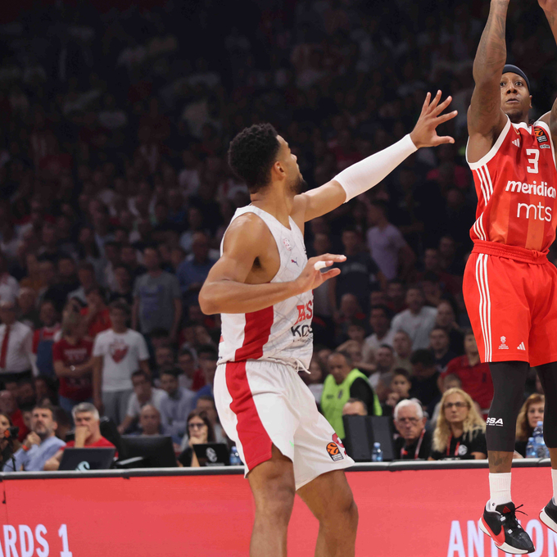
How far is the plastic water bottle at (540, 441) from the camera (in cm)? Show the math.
Opposite edges: (537, 421), (544, 458)
Actual size ≈ 28.8 cm
Size in the image = √((544 - 537)² + (458 - 421)²) = 38 px
Focal length ≈ 2170 px
Distance = focal length · actual size / size in the image = 2170 · 28.8 / 38 = 1644.6 cm
